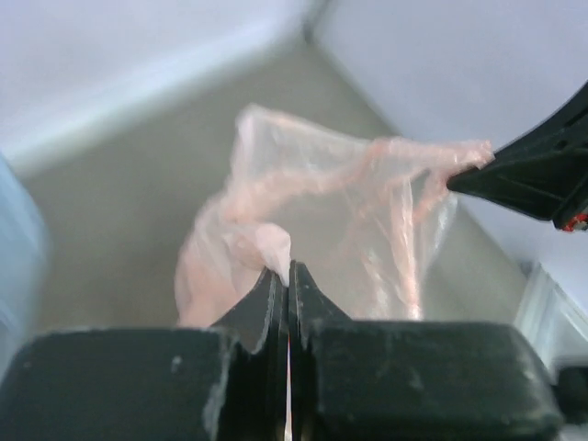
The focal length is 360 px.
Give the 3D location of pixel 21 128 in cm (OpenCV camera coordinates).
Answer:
(-32.0, -11.1, 41.8)

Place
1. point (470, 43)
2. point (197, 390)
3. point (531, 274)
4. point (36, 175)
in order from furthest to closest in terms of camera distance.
point (531, 274) → point (470, 43) → point (36, 175) → point (197, 390)

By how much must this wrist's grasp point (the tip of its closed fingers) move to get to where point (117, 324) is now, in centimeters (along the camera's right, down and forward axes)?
(-19.8, 9.7, 25.6)

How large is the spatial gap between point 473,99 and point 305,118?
12.45 inches

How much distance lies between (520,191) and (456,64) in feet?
1.550

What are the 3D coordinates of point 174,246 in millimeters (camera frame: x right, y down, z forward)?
(-157, 31, 467)

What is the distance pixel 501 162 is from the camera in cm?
27.2

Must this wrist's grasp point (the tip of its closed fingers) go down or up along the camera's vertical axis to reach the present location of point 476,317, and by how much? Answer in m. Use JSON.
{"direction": "down", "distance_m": 0.154}

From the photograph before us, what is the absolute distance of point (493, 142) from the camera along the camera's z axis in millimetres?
688

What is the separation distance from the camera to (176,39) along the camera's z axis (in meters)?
0.501

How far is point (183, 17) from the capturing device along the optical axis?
0.475 m

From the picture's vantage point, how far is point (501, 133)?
0.671 m

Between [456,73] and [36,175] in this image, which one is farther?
[456,73]

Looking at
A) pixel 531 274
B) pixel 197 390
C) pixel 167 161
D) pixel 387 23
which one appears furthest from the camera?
pixel 531 274

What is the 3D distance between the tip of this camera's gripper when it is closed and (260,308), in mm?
57

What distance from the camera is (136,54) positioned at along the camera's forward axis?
0.462 meters

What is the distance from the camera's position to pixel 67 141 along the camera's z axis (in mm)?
463

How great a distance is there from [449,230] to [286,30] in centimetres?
51.6

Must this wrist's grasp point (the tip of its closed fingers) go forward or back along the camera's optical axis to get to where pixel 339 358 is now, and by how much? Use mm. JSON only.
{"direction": "back", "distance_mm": 117}

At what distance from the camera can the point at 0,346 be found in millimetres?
332

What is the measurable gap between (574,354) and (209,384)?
942mm

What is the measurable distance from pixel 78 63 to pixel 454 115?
0.636m

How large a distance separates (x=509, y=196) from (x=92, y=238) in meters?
0.440

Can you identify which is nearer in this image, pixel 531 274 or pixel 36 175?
pixel 36 175

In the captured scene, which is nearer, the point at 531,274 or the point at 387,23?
the point at 387,23

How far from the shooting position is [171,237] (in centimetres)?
47.0

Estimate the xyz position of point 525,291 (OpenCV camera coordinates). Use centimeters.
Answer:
(47.5, 14.3, 73.7)
